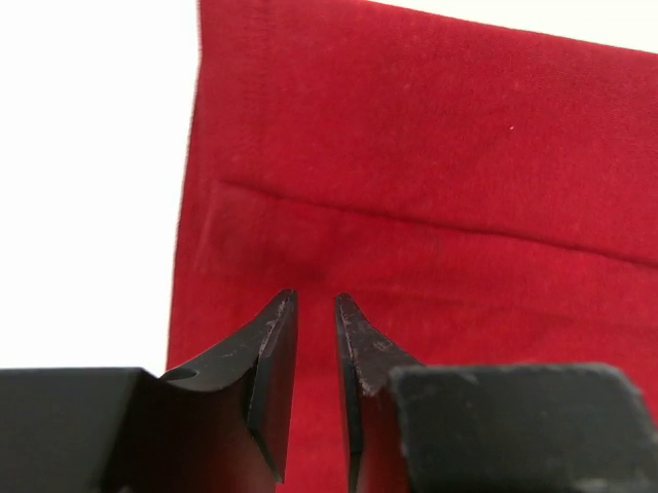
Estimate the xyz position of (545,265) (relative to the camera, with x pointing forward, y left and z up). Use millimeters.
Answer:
(173, -93, -6)

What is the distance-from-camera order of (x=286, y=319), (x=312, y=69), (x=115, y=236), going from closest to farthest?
(x=286, y=319)
(x=312, y=69)
(x=115, y=236)

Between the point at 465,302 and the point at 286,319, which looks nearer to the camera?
the point at 286,319

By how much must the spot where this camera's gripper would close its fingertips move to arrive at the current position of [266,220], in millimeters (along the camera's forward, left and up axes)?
(20, 22, 30)

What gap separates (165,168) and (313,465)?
16.3 centimetres

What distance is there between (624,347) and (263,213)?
0.177 metres

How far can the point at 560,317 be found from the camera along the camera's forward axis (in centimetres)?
18.2

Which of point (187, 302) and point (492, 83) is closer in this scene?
point (492, 83)

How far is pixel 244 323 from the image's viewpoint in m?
0.187

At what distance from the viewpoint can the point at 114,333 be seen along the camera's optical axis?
19.2 centimetres

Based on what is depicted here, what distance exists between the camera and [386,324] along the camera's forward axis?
7.33 inches

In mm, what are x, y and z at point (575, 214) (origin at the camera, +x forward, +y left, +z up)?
(170, -104, 16)

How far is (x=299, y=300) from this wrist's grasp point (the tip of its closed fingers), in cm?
3.6

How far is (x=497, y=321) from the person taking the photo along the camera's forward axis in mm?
184

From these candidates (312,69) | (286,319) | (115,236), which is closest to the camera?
(286,319)

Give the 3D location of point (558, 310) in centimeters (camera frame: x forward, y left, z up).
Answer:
(18.0, -10.2, -2.6)

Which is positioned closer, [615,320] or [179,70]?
[179,70]

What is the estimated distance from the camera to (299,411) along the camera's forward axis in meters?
0.199

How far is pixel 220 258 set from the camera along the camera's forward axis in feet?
0.580

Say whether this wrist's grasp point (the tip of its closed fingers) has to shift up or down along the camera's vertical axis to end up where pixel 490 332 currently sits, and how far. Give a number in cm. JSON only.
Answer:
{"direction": "down", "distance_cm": 2.1}

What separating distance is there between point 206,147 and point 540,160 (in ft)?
0.452

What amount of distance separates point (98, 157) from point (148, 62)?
0.149ft

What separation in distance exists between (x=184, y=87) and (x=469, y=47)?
0.113 metres

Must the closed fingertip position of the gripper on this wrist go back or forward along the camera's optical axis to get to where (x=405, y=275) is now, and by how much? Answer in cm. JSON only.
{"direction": "forward", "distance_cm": 2.9}

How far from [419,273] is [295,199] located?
63 millimetres

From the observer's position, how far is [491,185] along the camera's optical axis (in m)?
0.167

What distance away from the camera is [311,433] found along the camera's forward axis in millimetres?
202
